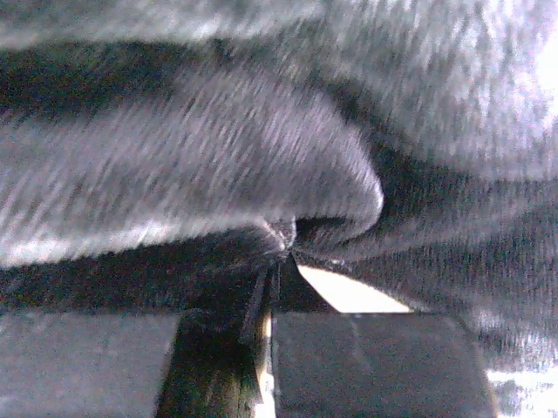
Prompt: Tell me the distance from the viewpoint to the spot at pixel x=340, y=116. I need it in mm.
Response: About 92 mm

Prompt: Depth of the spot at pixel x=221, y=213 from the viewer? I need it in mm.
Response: About 85 mm

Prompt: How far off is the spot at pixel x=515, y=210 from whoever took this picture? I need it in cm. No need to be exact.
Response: About 11 cm

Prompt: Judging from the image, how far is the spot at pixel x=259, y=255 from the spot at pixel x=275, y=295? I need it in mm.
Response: About 16 mm

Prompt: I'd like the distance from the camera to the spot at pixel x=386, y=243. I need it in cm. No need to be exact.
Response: About 11 cm

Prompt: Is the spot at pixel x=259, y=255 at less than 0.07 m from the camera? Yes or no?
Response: No

